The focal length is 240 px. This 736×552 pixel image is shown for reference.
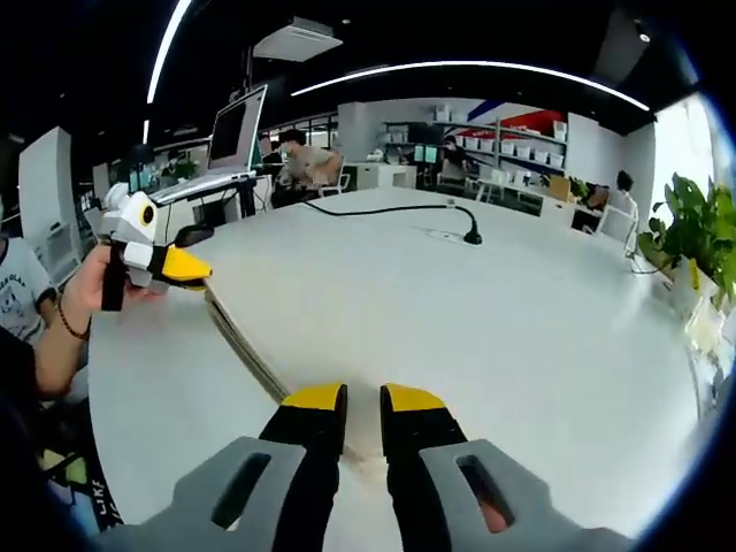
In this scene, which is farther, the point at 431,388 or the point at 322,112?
the point at 322,112

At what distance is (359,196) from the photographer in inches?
33.36

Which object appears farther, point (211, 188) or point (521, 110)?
point (521, 110)

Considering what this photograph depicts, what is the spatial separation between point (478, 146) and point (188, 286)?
5.064 m

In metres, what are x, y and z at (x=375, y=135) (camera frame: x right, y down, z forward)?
(0.236, -3.224, 4.932)

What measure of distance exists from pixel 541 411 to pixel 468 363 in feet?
0.253

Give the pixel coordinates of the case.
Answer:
(247, 345)

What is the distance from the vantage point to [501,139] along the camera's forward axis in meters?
3.560

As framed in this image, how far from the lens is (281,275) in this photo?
0.307 m

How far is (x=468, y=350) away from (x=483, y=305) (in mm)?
82

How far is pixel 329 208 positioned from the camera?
0.655 meters

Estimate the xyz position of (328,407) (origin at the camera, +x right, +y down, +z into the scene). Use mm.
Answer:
(-14, 50, 81)

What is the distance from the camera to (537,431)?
0.363ft

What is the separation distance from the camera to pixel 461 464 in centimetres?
4.9

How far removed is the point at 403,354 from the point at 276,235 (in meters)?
0.362

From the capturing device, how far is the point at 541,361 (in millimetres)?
170

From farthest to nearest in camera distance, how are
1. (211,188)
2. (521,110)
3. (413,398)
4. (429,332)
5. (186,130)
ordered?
(186,130)
(521,110)
(211,188)
(429,332)
(413,398)

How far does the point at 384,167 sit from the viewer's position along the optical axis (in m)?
3.261
